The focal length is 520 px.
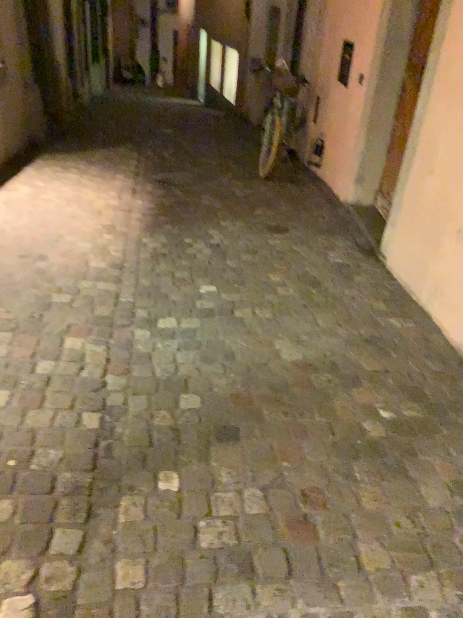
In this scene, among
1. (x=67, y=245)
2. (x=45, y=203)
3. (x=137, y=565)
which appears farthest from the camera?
(x=45, y=203)

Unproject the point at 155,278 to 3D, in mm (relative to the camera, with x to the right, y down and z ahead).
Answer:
(-452, -180, 3097)

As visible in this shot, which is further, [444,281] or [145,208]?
[145,208]

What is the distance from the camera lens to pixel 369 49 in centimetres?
402

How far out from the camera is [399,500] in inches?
64.1

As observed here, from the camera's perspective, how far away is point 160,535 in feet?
4.83

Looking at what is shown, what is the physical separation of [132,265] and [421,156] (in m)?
1.80

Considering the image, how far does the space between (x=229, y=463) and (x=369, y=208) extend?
3.06 m

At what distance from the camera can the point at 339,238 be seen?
395cm

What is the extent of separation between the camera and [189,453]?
1.78 meters

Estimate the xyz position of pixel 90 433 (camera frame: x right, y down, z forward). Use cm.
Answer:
(-49, 43, 183)

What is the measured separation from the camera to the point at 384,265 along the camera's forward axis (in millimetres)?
3421

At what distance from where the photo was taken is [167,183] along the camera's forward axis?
184 inches

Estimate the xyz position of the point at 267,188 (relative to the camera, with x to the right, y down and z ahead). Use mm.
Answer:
(325, -1096, 4767)

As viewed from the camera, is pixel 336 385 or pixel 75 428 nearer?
pixel 75 428

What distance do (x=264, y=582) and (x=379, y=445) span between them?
694 millimetres

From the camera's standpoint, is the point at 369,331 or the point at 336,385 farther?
the point at 369,331

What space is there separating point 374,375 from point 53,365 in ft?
4.43

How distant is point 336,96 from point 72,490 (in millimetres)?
4131

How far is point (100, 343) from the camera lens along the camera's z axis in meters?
2.37

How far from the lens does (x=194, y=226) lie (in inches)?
156

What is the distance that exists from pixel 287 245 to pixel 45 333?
1.91 metres

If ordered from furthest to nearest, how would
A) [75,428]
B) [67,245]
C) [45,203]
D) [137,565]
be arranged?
1. [45,203]
2. [67,245]
3. [75,428]
4. [137,565]
